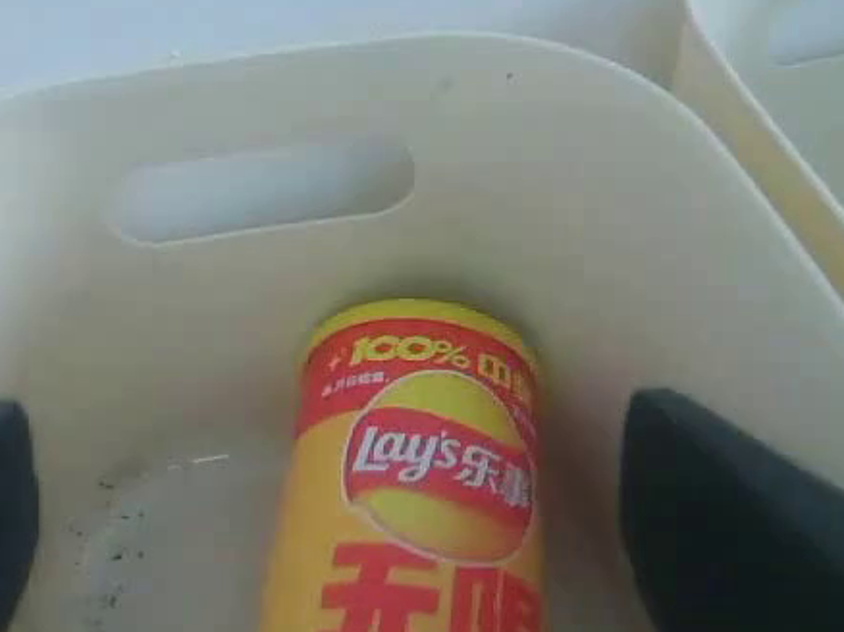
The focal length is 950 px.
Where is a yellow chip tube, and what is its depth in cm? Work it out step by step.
Location: (422, 577)
Opposite edges: (280, 523), (540, 523)
Apparent size = 540 - 280 = 260 px
True size ≈ 5.7 cm
Depth = focal length · true size / apparent size = 950 · 5.7 / 260 = 20.8 cm
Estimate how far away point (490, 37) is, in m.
0.222
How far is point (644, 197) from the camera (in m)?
0.201
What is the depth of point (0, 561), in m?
0.108
